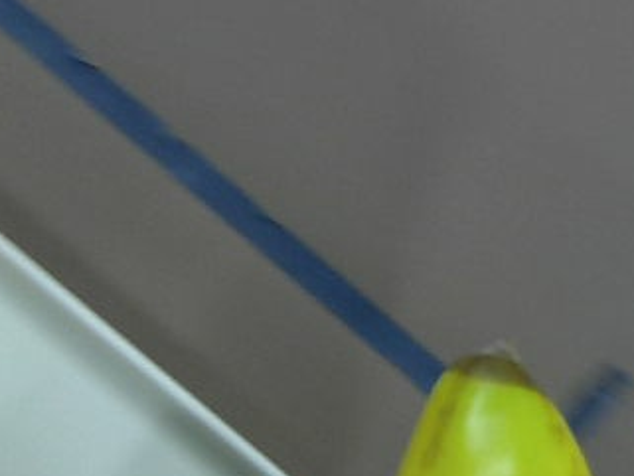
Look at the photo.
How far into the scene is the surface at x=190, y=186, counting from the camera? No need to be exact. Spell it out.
Twenty-five centimetres.
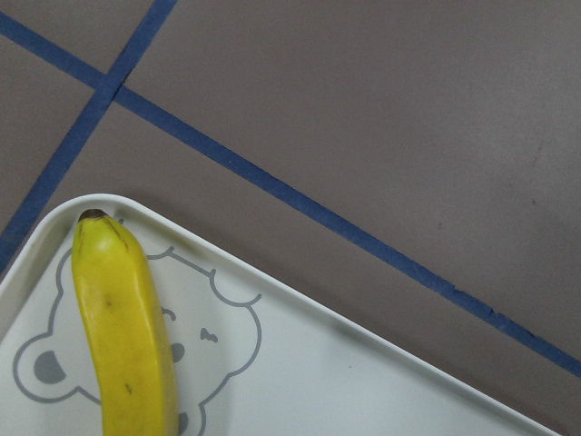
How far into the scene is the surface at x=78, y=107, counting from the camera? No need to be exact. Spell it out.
Twenty-two centimetres.
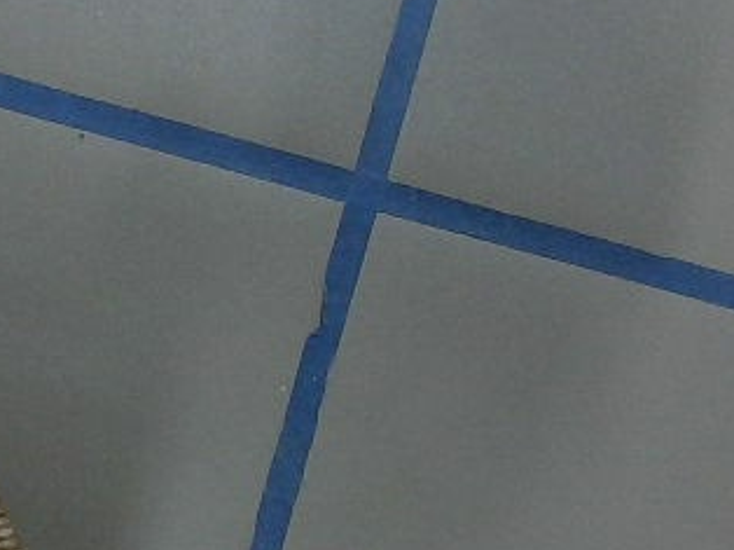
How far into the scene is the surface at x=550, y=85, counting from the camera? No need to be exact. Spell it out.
Thirty-four centimetres.
